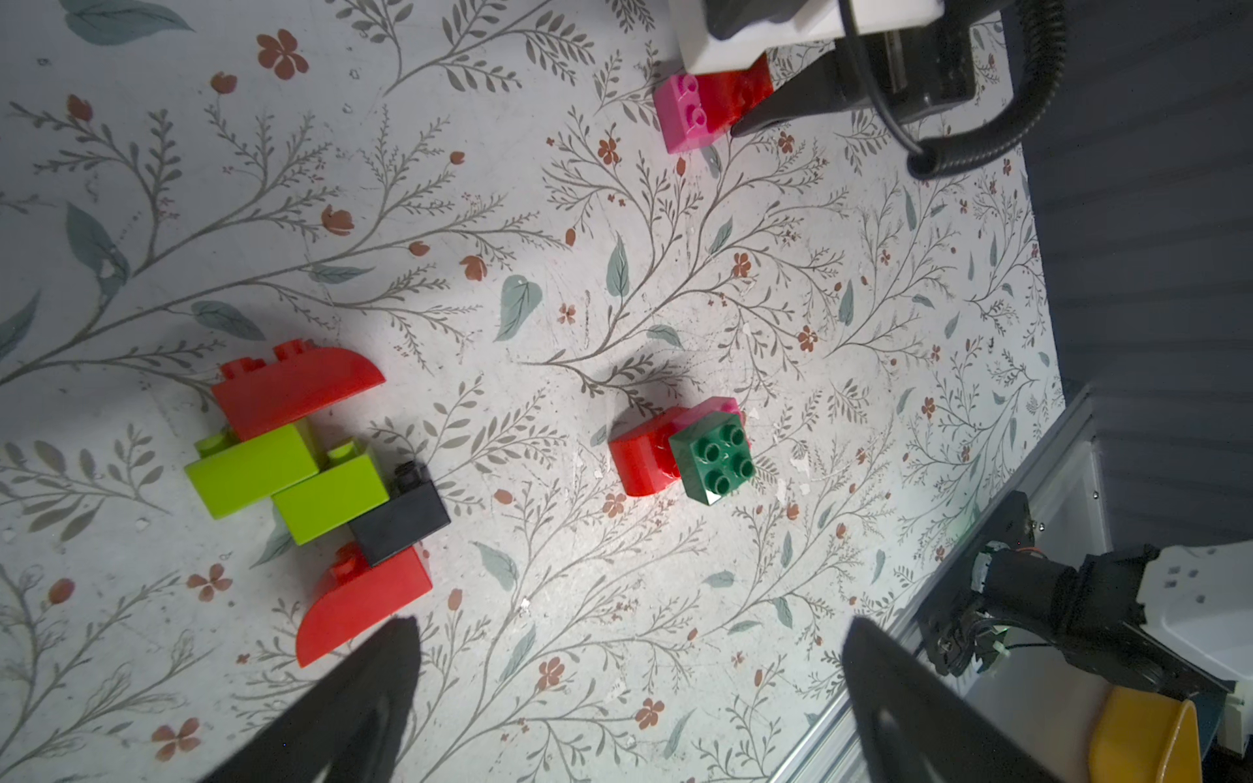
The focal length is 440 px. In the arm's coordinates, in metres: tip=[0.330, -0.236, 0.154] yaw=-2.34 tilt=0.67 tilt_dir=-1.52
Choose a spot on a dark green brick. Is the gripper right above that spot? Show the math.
Dark green brick: pixel (711, 447)
Spot straight below the gripper: (494, 500)
Error right in the picture: about 0.087 m
Error up in the picture: about 0.025 m
Picture right, in the arm's axes = (cos(yaw), sin(yaw)) = (cos(-2.34), sin(-2.34)) = (-0.696, -0.718)
Picture up, in the arm's axes = (-sin(yaw), cos(yaw)) = (0.718, -0.696)
Move = error right * picture right + error up * picture up = 0.087 * (-0.696, -0.718) + 0.025 * (0.718, -0.696) = (-0.043, -0.080) m
Target = tip + move = (0.330, -0.236) + (-0.043, -0.080) = (0.287, -0.316) m
Length of the move = sqrt((-0.043)^2 + (-0.080)^2) = 0.091 m
Lined up (within 0.02 m)? 0.091 >= 0.02, so no
